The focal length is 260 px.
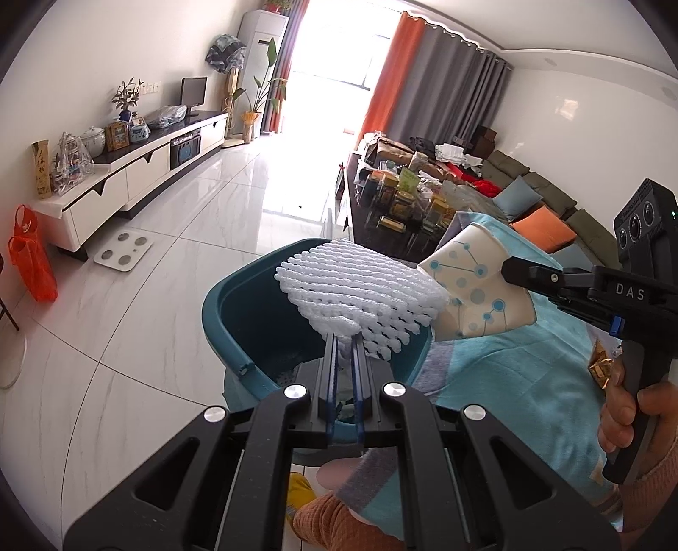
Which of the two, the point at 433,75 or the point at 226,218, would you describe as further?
the point at 433,75

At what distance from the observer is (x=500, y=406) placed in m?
0.133

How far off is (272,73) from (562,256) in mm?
3262

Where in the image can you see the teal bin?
(237,314)

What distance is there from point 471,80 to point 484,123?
63.6 centimetres

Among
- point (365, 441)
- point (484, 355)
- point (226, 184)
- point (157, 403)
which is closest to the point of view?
point (365, 441)

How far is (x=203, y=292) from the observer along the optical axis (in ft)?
2.972

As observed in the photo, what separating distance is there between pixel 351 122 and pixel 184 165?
92.81 inches

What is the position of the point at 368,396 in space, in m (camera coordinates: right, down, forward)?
(0.009, 0.039, 0.075)

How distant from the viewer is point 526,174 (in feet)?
6.096

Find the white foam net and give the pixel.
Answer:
[359,292]

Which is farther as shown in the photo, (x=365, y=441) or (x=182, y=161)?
(x=182, y=161)

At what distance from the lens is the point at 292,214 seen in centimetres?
156.4

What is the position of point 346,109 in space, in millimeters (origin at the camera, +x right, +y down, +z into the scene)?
(77, -2146, 2942)

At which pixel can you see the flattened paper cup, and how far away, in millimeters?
(470,288), 166 millimeters

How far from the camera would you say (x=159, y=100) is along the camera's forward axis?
1.223m

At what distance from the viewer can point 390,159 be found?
1.900 metres

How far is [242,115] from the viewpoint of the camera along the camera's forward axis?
2.287 m

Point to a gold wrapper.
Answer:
[599, 368]

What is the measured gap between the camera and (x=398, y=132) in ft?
9.661

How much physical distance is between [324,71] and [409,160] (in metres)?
1.961
